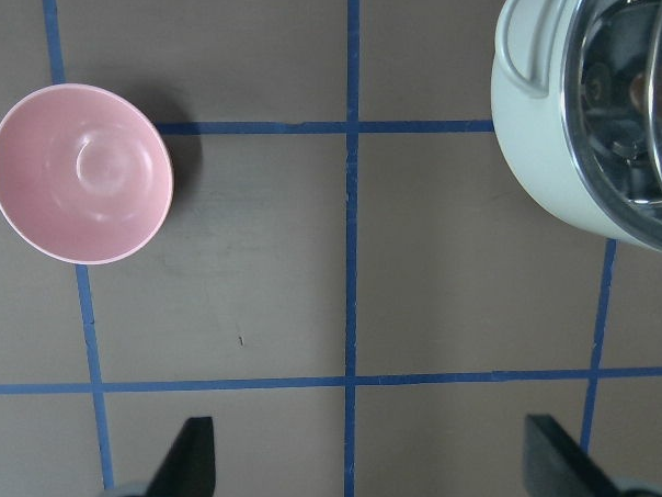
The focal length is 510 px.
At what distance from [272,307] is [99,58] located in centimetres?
25.5

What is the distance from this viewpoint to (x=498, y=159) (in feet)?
1.448

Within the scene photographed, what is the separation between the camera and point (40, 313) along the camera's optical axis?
18.06 inches

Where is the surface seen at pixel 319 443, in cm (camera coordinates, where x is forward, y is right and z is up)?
(50.4, -1.1, -19.3)

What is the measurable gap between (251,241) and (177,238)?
65 millimetres

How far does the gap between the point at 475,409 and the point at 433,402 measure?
0.141 feet

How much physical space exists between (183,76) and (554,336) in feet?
1.340

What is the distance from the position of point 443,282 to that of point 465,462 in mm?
194

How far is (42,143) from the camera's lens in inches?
15.58

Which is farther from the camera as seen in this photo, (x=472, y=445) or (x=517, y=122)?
(x=472, y=445)

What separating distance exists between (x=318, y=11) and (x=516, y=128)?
18.2 cm

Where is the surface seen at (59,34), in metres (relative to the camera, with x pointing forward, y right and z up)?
(0.402, -0.218, 0.171)

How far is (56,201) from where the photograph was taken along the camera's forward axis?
414 mm

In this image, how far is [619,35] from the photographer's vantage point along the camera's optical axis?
38.1cm

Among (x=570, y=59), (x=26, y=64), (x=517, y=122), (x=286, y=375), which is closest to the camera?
(x=570, y=59)

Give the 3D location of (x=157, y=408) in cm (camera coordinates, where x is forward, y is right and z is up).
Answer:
(48.7, -16.7, -15.4)

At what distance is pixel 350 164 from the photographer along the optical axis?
437mm

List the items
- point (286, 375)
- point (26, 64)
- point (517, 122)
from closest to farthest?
point (517, 122)
point (26, 64)
point (286, 375)

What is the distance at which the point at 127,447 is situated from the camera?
496 millimetres

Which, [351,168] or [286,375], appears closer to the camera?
[351,168]

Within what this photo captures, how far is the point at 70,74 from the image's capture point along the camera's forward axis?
41.0 cm

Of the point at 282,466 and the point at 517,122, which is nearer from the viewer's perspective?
the point at 517,122

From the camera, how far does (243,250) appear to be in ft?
1.484
